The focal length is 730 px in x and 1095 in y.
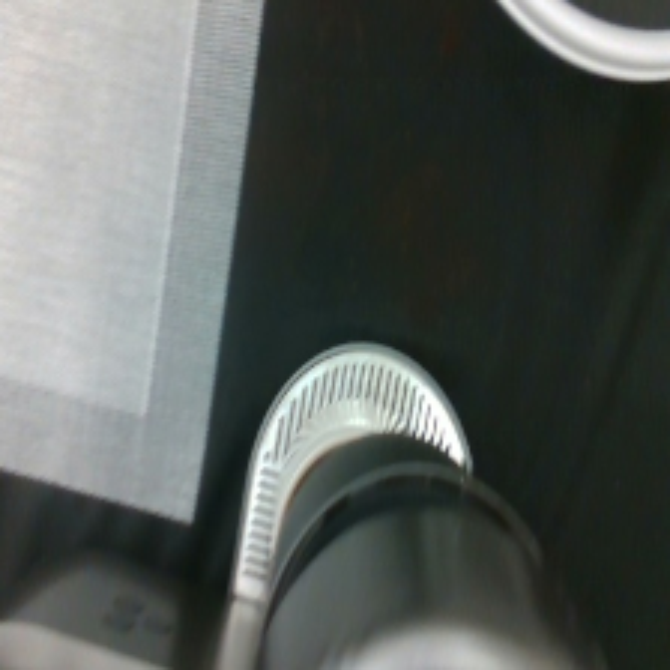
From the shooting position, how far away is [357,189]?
1.618 feet

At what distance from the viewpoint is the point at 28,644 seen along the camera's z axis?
35.9cm

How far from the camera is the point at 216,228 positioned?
49.1 cm

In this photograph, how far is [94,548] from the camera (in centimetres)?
48.8

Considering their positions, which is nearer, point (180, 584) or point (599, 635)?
point (180, 584)

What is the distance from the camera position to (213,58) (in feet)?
1.600

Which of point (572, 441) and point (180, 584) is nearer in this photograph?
point (180, 584)

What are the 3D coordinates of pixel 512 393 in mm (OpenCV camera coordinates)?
(113, 26, 499)

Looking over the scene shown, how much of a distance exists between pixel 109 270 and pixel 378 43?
20.5 cm

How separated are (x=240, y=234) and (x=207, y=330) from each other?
48 mm

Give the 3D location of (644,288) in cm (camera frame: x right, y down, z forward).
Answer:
(20.2, -2.1, 50.0)

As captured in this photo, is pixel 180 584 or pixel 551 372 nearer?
pixel 180 584

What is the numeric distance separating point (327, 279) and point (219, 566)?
5.75 inches

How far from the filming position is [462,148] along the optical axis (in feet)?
1.624

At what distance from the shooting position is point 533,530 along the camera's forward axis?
0.501 meters

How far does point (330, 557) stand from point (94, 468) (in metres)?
0.330

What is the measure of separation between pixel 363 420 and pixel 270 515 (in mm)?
75

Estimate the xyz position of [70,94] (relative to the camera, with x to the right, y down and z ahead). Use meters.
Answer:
(-0.180, -0.105, 0.485)

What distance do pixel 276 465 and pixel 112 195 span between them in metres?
0.161

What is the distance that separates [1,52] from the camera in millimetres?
482

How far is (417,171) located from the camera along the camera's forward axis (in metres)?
0.494
